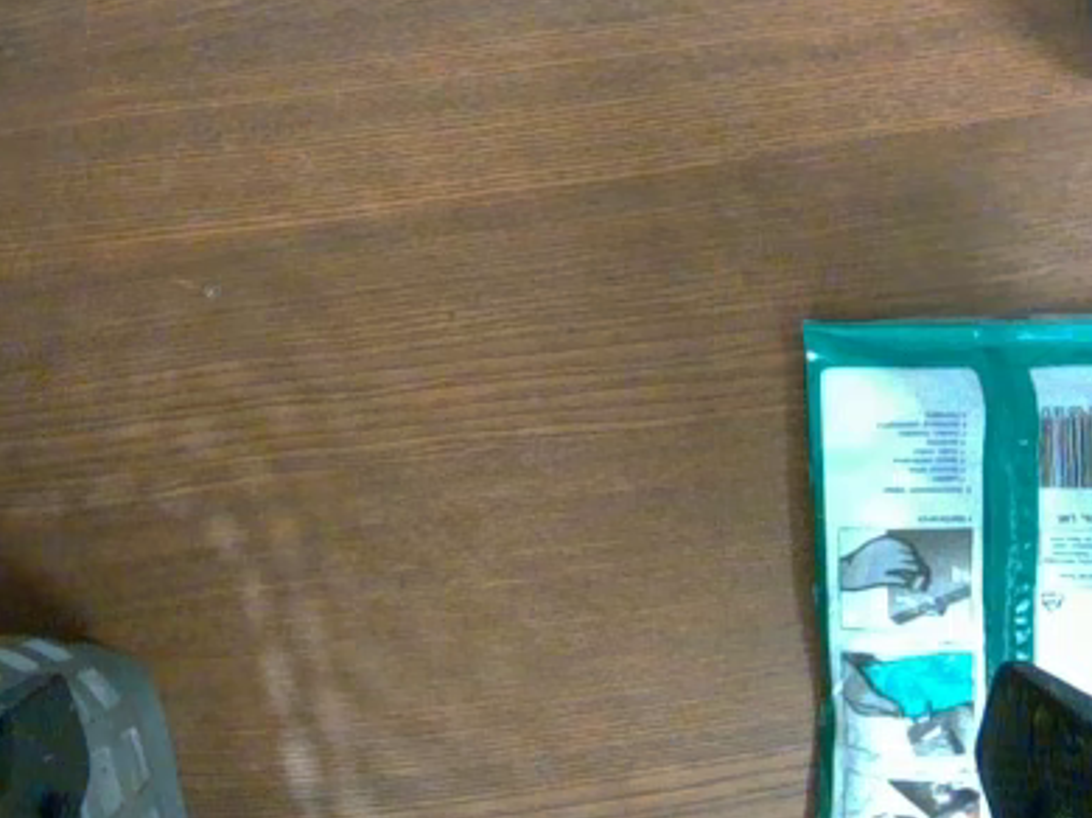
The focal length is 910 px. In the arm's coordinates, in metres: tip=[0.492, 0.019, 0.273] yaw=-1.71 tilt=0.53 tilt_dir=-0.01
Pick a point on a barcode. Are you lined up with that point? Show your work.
Barcode: pixel (1085, 444)
Spot straight below the gripper: (587, 526)
Offset right in the image: about 0.190 m
Offset up in the image: about 0.035 m
Image right, in the arm's axes = (cos(yaw), sin(yaw)) = (cos(-1.71), sin(-1.71)) = (-0.139, -0.990)
Image up, in the arm's axes = (-sin(yaw), cos(yaw)) = (0.990, -0.139)
Move = offset right * image right + offset up * image up = 0.190 * (-0.139, -0.990) + 0.035 * (0.990, -0.139) = (0.008, -0.193) m
Goal = tip + move = (0.492, 0.019) + (0.008, -0.193) = (0.500, -0.174) m
Length of the move = sqrt(0.008^2 + (-0.193)^2) = 0.193 m
Lined up (within 0.02 m)? 0.193 >= 0.02, so no
